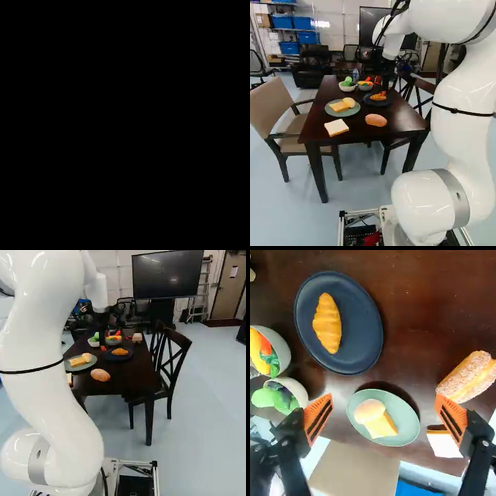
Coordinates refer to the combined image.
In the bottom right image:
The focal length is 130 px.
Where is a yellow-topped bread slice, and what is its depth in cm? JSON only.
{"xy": [383, 426], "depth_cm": 42.4}
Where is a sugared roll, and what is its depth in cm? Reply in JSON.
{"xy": [465, 377], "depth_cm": 24.8}
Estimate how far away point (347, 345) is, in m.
0.353
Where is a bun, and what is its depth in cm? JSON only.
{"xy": [369, 410], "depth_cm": 37.2}
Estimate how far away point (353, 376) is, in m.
0.403
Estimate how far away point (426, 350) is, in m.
0.302
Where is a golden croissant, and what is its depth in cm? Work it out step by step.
Position in the image: (327, 323)
Endpoints: (326, 293), (326, 350)
Size in pixels = 350 - 293 = 57 px
Real size ≈ 13.1 cm
Distance from the camera = focal length × real size / size in pixels = 130 × 13.1 / 57 = 29.9 cm
